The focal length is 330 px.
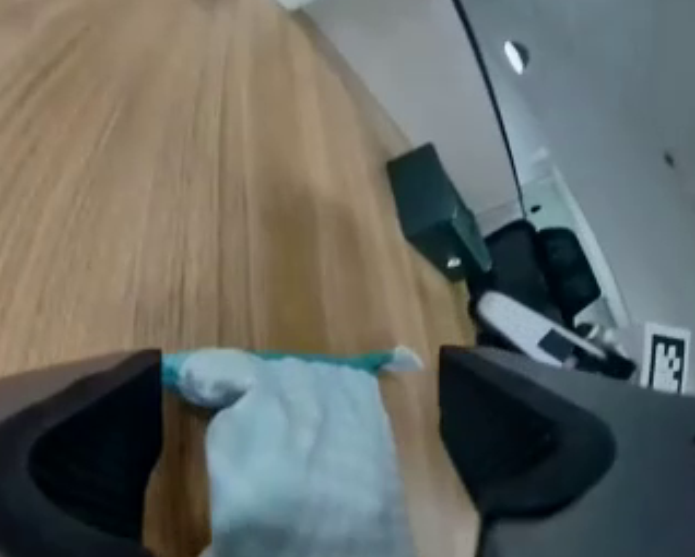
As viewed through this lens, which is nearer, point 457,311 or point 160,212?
point 160,212

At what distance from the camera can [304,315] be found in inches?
8.05

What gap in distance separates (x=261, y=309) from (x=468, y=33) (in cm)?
65.7

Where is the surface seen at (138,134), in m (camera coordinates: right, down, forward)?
(-0.096, -0.063, 0.123)

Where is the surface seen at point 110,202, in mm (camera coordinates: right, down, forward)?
(-93, -26, 107)

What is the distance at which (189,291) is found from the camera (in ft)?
0.440

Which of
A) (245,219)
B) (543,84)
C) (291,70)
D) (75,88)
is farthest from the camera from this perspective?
(543,84)

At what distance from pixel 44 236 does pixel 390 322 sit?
0.276m

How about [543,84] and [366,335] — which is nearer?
[366,335]

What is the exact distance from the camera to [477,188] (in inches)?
43.73

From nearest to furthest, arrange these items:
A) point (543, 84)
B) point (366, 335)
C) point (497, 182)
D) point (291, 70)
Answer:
point (366, 335) < point (291, 70) < point (497, 182) < point (543, 84)

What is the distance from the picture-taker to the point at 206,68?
0.177 m

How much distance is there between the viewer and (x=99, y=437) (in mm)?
66

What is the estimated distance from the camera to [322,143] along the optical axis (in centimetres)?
30.7

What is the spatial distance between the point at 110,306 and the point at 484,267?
577 millimetres

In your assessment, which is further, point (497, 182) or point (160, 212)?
point (497, 182)

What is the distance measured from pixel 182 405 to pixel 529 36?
6459 mm

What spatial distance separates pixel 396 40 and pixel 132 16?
1.750ft

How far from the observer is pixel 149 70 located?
13.3cm

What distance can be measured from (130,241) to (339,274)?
0.165 m

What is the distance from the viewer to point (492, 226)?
133.6cm

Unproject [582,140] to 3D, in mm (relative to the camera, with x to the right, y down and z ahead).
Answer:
(3887, -1992, 4550)

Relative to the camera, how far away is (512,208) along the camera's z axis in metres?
1.303
